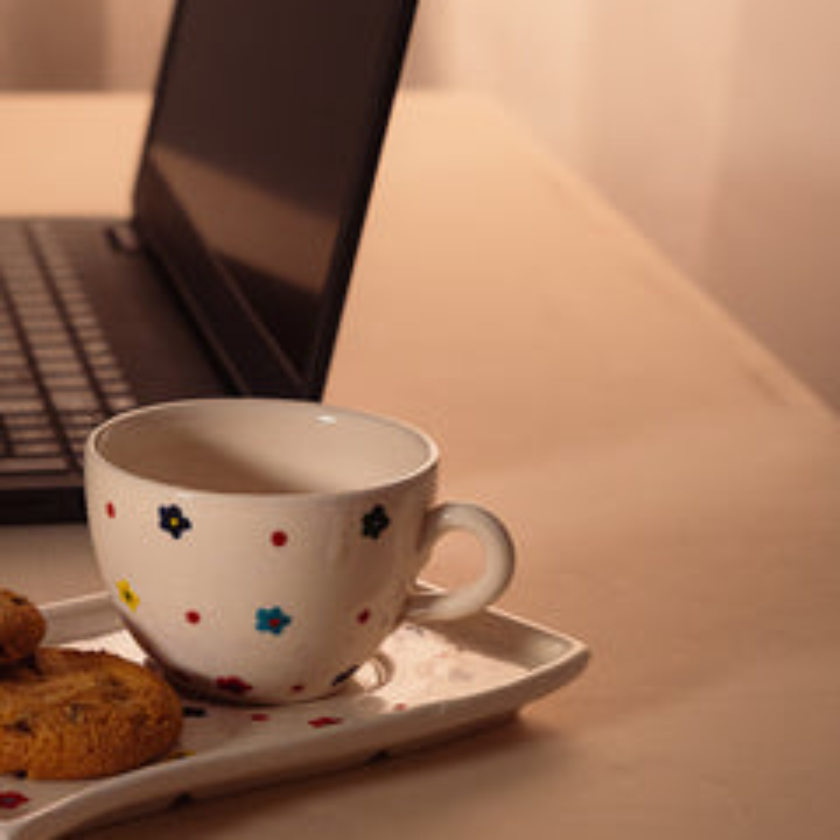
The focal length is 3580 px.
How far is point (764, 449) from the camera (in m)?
1.238
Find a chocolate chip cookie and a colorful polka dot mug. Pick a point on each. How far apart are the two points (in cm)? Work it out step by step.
Chocolate chip cookie: pixel (61, 719), depth ≈ 92.6 cm
Colorful polka dot mug: pixel (274, 540), depth ≈ 95.1 cm
Offset across the image ≈ 7.2 cm
Depth offset = 95.1 - 92.6 = 2.5 cm
Straight-line distance = √(offset across the image² + depth offset²) = √(7.2² + 2.5²) = 7.6 cm
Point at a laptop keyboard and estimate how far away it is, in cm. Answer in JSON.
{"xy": [19, 383], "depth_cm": 124.0}
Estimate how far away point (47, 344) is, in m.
1.288
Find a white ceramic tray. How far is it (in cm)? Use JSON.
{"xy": [208, 750], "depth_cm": 94.5}
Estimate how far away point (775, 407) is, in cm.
128.9
